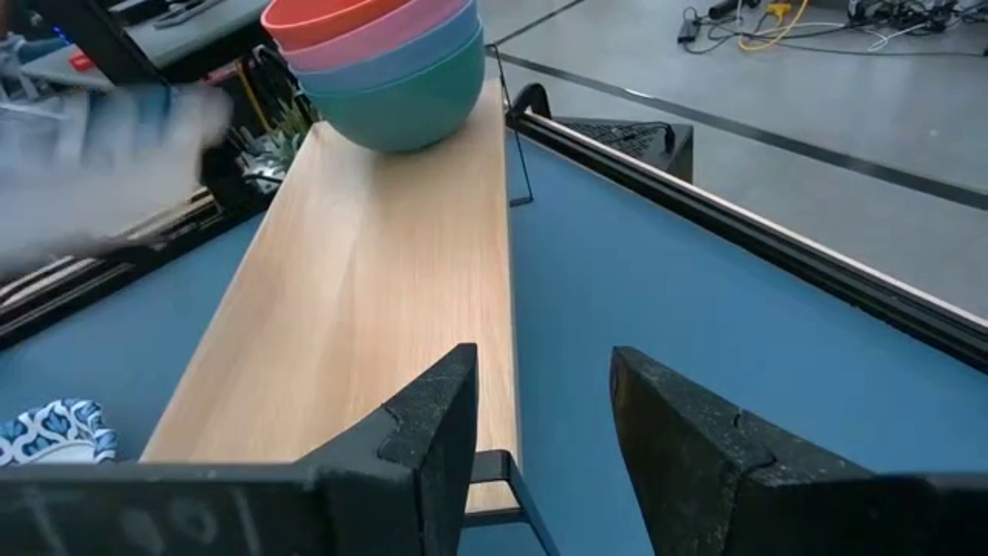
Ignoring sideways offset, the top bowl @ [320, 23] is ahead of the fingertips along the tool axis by 26 cm.
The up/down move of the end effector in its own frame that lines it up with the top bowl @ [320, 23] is 10 cm up.
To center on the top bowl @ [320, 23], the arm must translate left.
